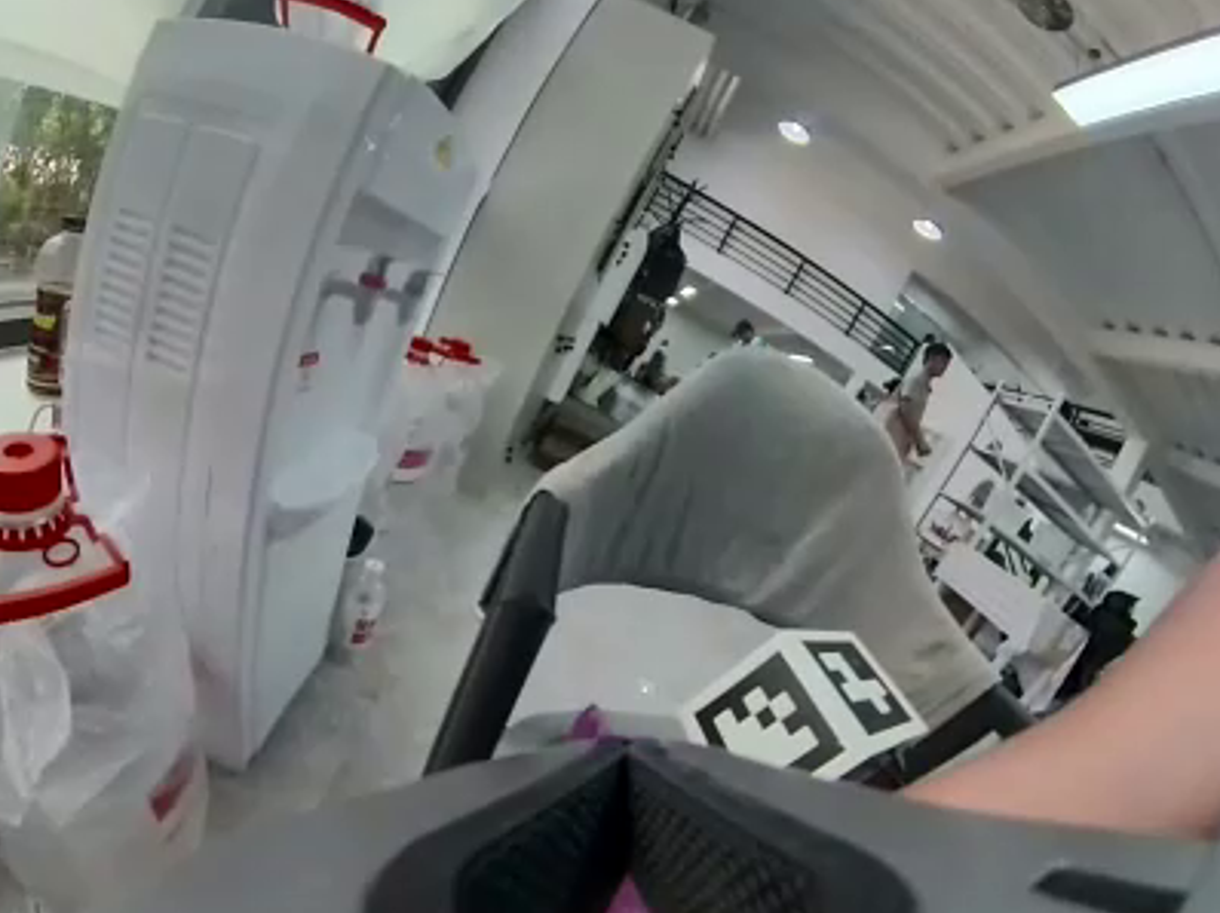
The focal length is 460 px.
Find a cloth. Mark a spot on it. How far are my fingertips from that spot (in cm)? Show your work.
Where the fingertips would meet: pixel (660, 734), depth ≈ 11.0 cm
Cloth: pixel (752, 491), depth ≈ 47.9 cm
Forward = object depth − fingertip depth = 47.9 − 11.0 = 36.9 cm
Right of the fingertips ≈ 12.3 cm
Down from the fingertips ≈ -8.5 cm
Distance = √(forward² + right² + down²) = √(36.9² + 12.3² + (-8.5)²) = 39.8 cm
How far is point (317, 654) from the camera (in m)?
0.720
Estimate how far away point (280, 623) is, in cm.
50.4
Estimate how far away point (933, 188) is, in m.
2.283
